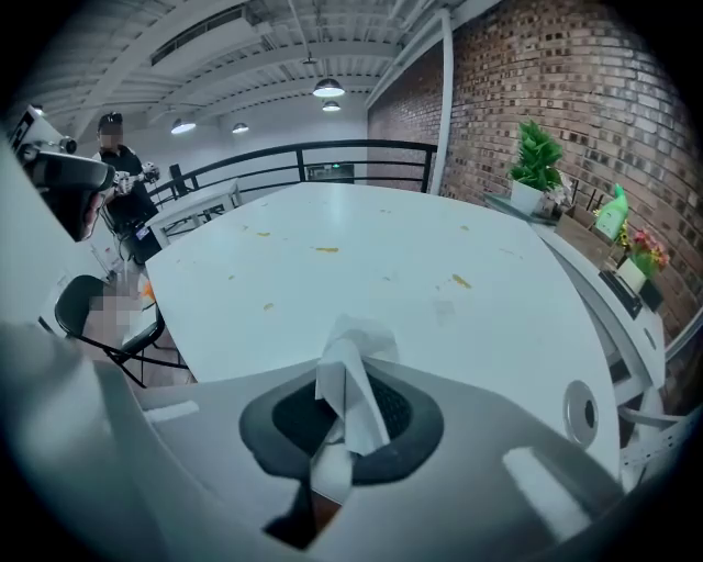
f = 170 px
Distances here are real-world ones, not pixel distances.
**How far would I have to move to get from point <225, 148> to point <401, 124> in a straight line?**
5.676 m

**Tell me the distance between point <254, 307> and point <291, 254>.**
0.092 m

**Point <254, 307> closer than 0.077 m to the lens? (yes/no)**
No

